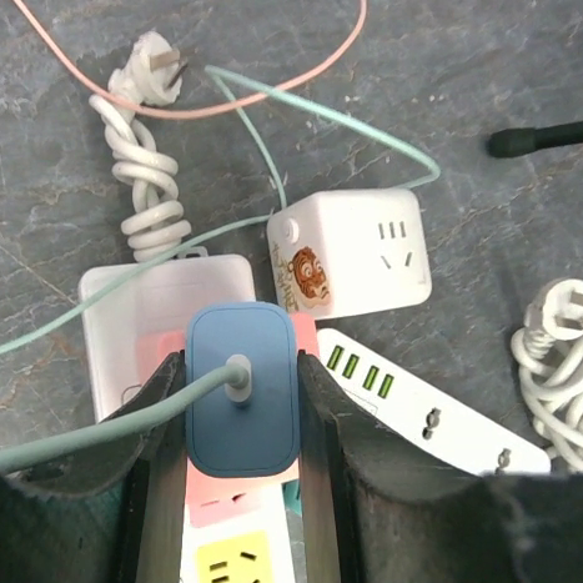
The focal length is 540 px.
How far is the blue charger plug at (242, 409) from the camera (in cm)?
13.0
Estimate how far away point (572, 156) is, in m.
0.374
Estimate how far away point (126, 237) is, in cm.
26.8
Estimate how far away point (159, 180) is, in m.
0.245
